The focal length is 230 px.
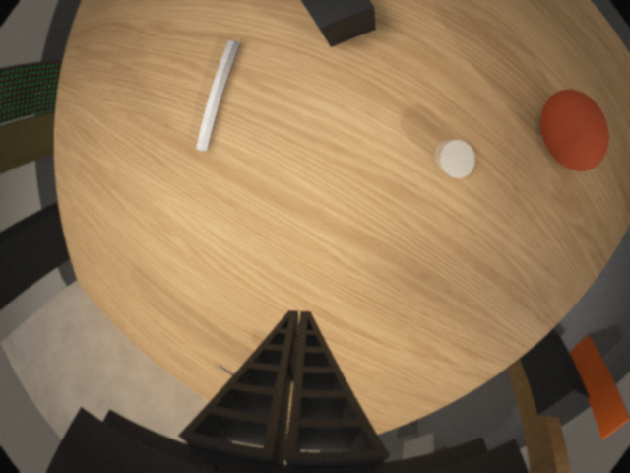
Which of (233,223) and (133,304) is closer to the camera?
(233,223)

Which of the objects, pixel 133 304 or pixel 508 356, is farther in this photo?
pixel 133 304

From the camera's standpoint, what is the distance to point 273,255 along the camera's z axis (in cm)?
18.3

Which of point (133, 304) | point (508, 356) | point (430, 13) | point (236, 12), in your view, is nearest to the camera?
point (430, 13)

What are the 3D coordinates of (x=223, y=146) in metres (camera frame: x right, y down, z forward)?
(-0.067, -0.066, 0.155)

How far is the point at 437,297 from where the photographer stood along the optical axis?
16.1cm

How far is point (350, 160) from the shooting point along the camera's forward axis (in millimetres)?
138

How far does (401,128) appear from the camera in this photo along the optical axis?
4.80 inches

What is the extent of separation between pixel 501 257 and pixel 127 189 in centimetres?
36.3

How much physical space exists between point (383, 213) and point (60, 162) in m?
0.554

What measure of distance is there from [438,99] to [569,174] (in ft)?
0.387

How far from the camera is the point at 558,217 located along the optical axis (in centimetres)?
10.7

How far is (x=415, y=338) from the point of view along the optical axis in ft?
0.602

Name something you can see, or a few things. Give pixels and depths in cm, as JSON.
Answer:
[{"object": "cap", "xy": [455, 158], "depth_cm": 10.8}, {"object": "cube", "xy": [342, 18], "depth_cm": 7.8}]

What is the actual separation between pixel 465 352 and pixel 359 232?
0.544 ft

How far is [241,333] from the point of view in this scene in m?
0.242

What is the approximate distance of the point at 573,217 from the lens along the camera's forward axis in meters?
0.101

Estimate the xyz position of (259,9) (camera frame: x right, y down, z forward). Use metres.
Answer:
(-0.038, -0.156, 0.104)
